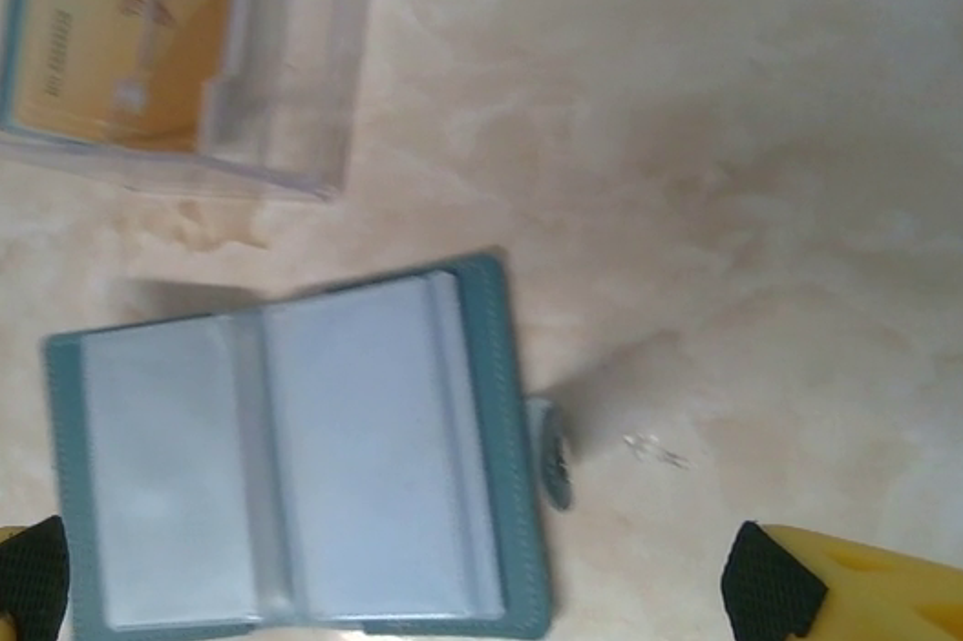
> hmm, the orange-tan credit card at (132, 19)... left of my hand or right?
left
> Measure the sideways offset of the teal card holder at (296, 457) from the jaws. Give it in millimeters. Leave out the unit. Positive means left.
+29
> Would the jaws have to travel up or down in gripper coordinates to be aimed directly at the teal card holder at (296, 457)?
down
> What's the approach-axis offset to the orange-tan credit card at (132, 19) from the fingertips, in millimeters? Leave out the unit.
160
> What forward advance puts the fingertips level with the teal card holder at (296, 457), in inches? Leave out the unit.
4.4
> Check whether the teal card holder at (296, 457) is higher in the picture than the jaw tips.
yes
